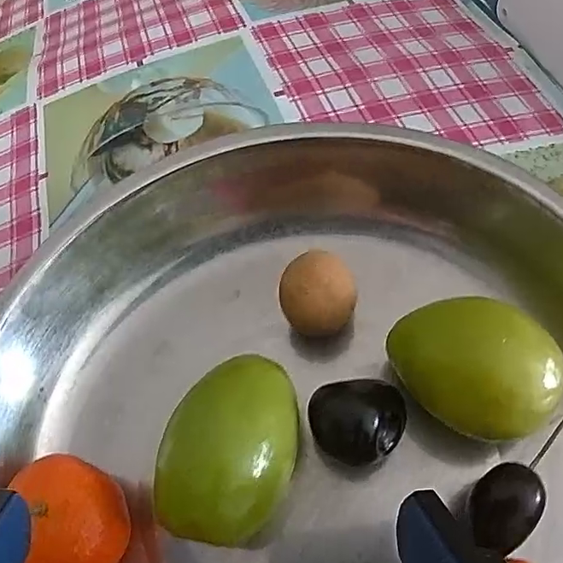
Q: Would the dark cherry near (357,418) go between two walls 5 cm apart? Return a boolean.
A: True
